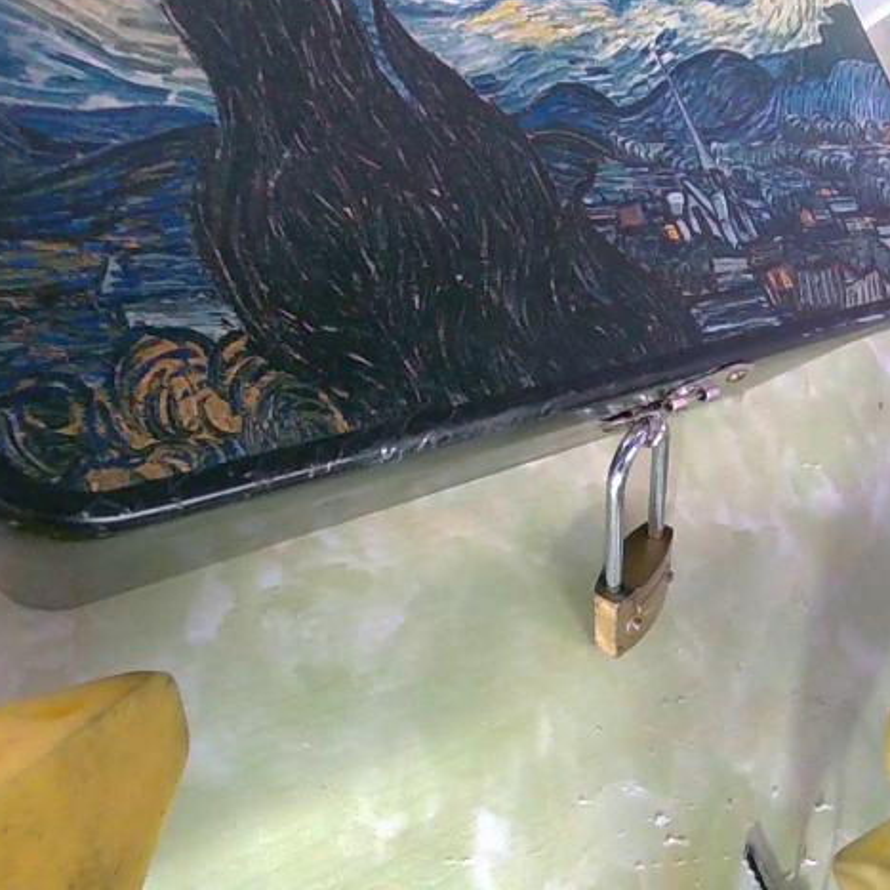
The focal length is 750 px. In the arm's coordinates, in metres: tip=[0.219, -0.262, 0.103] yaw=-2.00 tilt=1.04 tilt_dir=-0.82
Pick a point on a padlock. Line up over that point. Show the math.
Padlock: at (633, 584)
Spot straight below the gripper: (314, 702)
Gap right in the image ~ 0.070 m
Gap up in the image ~ 0.031 m
Image right, in the arm's axes = (cos(yaw), sin(yaw)) = (cos(-2.00), sin(-2.00)) = (-0.416, -0.909)
Image up, in the arm's axes = (-sin(yaw), cos(yaw)) = (0.909, -0.416)
Move = gap right * image right + gap up * image up = 0.070 * (-0.416, -0.909) + 0.031 * (0.909, -0.416) = (-0.001, -0.077) m
Target = tip + move = (0.219, -0.262) + (-0.001, -0.077) = (0.218, -0.339) m
Distance to move = sqrt((-0.001)**2 + (-0.077)**2) = 0.077 m
Already lined up (within 0.02 m)? 0.077 >= 0.02, so no
